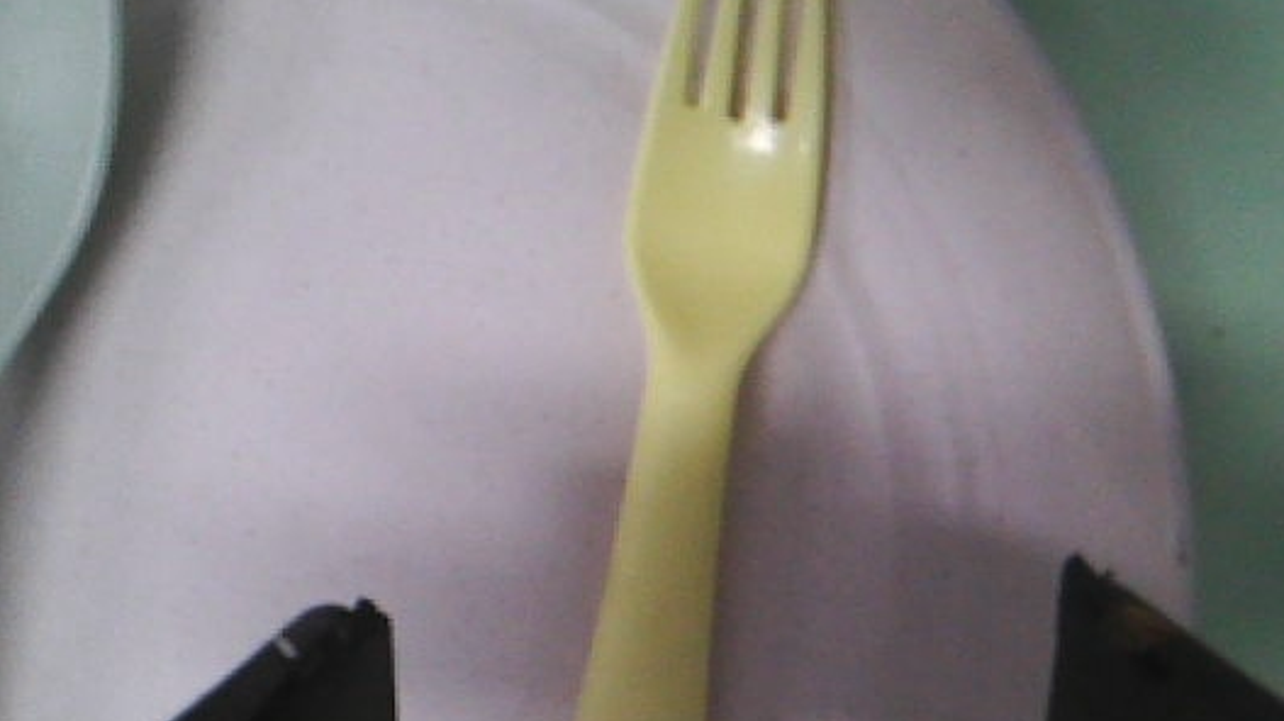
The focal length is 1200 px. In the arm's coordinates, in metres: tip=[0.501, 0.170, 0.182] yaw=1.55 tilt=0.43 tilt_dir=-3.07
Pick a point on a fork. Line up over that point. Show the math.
Fork: at (695, 461)
Going straight down, the gripper lands at: (734, 608)
Offset right in the image: about -0.004 m
Offset up in the image: about 0.021 m
Image right, in the arm's axes = (cos(yaw), sin(yaw)) = (cos(1.55), sin(1.55)) = (0.021, 1.000)
Image up, in the arm's axes = (-sin(yaw), cos(yaw)) = (-1.000, 0.021)
Move = offset right * image right + offset up * image up = -0.004 * (0.021, 1.000) + 0.021 * (-1.000, 0.021) = (-0.021, -0.004) m
New position = tip + move = (0.501, 0.170) + (-0.021, -0.004) = (0.480, 0.166) m
Distance to move = sqrt((-0.021)^2 + (-0.004)^2) = 0.021 m
Lined up to begin with (within 0.02 m)? 0.021 >= 0.02, so no
